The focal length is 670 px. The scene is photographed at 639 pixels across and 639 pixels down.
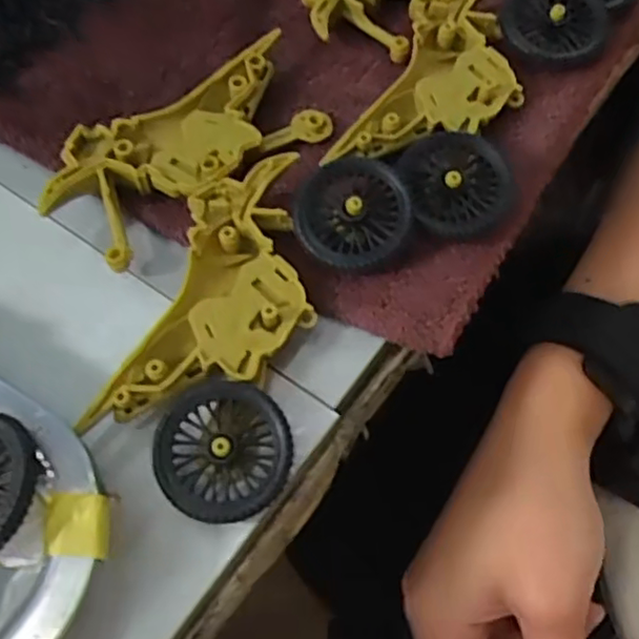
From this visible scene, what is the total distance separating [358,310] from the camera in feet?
0.69

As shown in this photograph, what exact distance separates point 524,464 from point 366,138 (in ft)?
0.41

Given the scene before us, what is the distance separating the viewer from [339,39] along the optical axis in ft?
0.87

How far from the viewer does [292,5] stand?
0.28m

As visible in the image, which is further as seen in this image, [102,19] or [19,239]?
[102,19]

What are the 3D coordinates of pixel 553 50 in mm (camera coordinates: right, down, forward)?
(86, -98, 247)

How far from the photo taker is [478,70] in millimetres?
242

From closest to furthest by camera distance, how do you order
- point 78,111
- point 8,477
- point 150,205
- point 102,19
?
1. point 8,477
2. point 150,205
3. point 78,111
4. point 102,19

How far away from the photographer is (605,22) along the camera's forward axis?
25.2 cm

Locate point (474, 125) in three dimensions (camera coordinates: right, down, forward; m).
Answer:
(0.054, -0.067, 0.234)

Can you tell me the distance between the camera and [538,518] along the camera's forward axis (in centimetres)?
23.2

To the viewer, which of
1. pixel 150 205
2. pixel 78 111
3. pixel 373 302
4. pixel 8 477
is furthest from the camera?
pixel 78 111

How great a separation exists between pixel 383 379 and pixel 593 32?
155 mm

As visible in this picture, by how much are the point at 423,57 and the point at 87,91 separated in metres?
0.13

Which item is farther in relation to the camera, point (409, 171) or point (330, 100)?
point (330, 100)

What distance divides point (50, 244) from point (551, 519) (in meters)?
0.20

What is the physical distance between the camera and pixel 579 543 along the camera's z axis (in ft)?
0.75

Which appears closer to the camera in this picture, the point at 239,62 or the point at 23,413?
the point at 23,413

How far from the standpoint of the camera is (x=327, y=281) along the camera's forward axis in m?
0.21

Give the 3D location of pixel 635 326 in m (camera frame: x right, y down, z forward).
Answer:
(0.117, 0.003, 0.249)

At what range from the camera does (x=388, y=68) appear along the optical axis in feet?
0.85

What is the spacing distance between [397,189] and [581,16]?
10.9cm

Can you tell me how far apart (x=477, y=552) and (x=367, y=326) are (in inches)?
3.62
